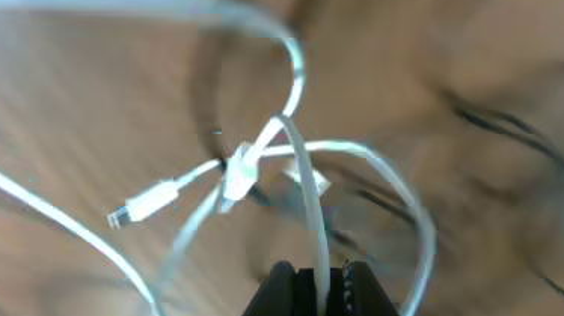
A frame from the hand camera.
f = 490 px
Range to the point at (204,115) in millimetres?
Roughly 255 millimeters
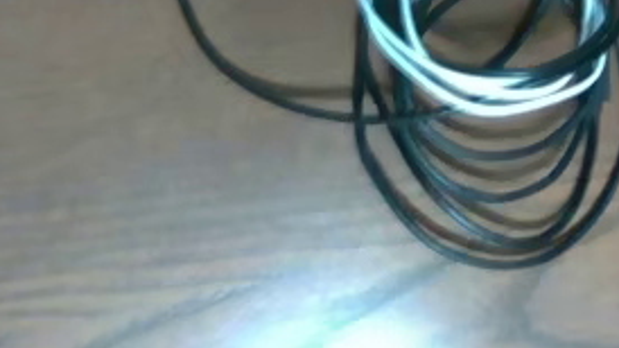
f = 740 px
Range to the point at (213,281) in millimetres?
Roughly 341 millimeters
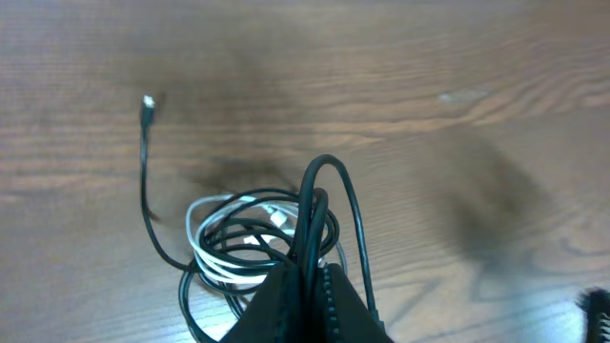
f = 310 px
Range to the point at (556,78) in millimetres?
Roughly 489 millimeters
